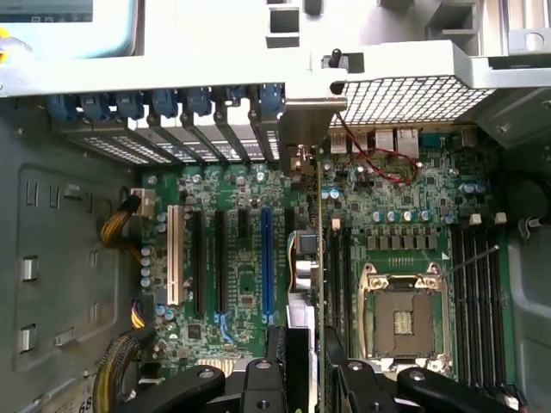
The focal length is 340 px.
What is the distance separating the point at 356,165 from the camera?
11.88 inches

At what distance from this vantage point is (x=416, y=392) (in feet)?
0.305

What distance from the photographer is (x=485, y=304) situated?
28.3cm

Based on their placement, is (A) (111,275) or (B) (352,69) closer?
(B) (352,69)

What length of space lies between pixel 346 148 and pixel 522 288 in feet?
0.606

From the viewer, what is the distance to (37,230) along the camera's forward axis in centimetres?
19.6

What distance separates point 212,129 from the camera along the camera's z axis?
0.216 meters

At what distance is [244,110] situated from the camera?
20.0cm

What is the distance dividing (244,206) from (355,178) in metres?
0.103

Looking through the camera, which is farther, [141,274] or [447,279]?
[141,274]

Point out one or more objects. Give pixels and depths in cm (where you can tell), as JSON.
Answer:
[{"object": "CPU socket", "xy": [405, 319], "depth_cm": 28.9}, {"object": "gpu", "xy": [319, 223]}]

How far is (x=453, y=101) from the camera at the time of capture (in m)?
0.223

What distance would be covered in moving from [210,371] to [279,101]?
5.50 inches

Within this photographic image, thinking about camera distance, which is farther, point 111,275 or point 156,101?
point 111,275

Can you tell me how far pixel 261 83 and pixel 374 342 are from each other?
0.236 meters

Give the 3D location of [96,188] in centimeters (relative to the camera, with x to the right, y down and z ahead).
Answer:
(-13.6, -1.7, 25.7)

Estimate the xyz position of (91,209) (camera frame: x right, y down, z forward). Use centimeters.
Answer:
(-13.6, -0.1, 25.0)

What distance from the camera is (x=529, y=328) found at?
266mm
